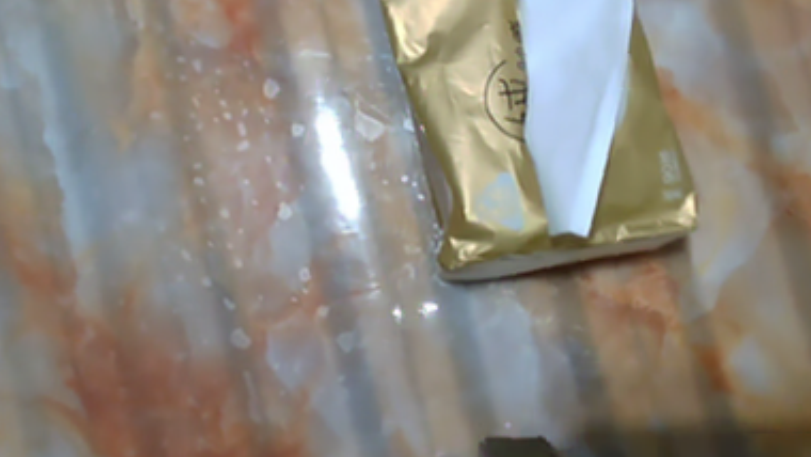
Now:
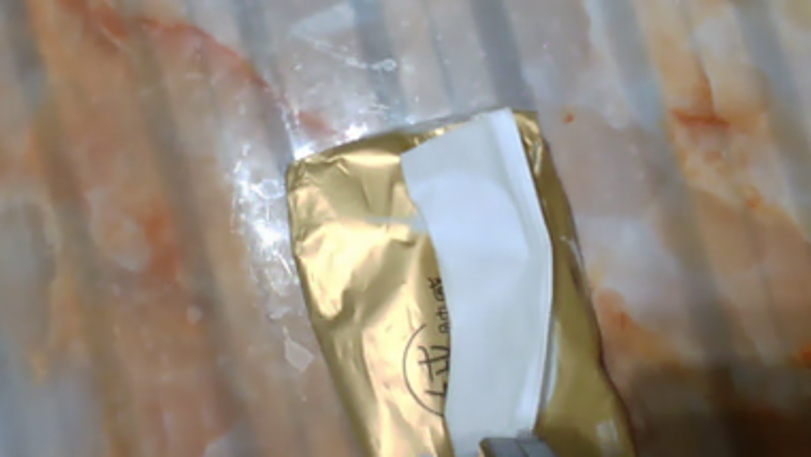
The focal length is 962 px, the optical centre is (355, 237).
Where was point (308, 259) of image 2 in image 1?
[395, 7]
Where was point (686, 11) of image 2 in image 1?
out of view
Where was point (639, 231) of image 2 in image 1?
[689, 13]
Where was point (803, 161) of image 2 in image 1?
out of view
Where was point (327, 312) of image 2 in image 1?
[413, 54]
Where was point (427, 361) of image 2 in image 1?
[507, 93]
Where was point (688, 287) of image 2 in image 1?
[732, 63]
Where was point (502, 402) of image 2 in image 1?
[583, 112]
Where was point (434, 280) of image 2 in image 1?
[513, 24]
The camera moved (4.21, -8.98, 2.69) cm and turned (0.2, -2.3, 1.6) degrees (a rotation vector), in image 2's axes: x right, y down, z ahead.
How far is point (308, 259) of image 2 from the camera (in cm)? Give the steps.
Same point in image 1: (395, 7)
Lens distortion: small
Without the rotation = (395, 7) rotated by (-0.2, 2.3, -1.6) degrees = (427, 8)
Parallax in y = 8 - 259 = -251 px
Pixels from centre = 8 - 237 = -229 px
Depth = (focal length * move down - pixels from centre * move ahead) / parallax = (962 * (-8.98) - (-229) * 2.69) / (-251) = (-8638.76 - (-616.01)) / (-251) = -8022.75 / (-251) = 32.0 cm
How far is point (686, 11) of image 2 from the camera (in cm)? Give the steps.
Same point in image 1: out of view, so can't triangulate
Depth by eye ≈ 35.7 cm
